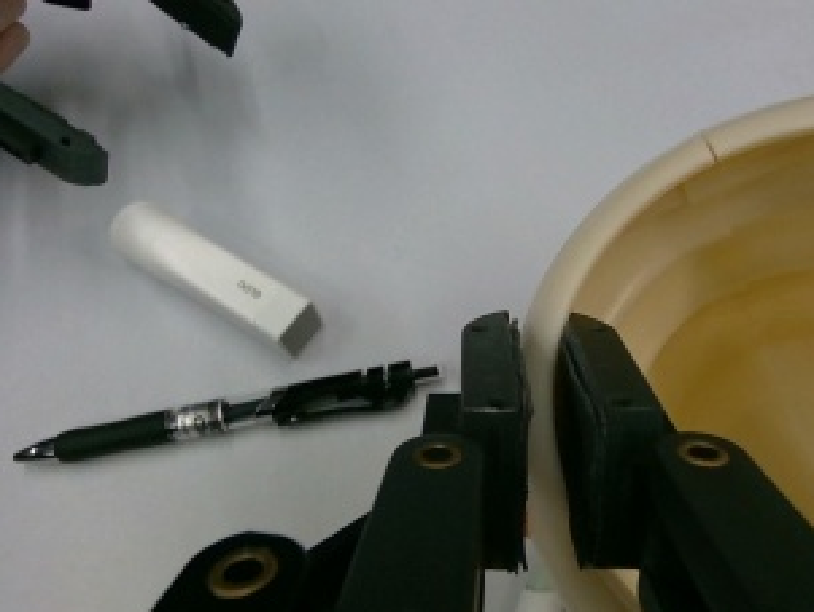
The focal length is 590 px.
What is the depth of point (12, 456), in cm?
20.5
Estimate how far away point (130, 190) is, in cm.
26.2
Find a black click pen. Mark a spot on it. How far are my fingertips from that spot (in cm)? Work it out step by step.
Where the fingertips would meet: pixel (527, 357), depth ≈ 11.2 cm
Black click pen: pixel (373, 389), depth ≈ 20.1 cm
Forward = object depth - fingertip depth = 20.1 - 11.2 = 8.9 cm
Right of the fingertips ≈ -4.6 cm
Down from the fingertips ≈ 1.6 cm
Total distance = √(forward² + right² + down²) = √(8.9² + (-4.6)² + 1.6²) = 10.1 cm
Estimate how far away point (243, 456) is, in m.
0.20
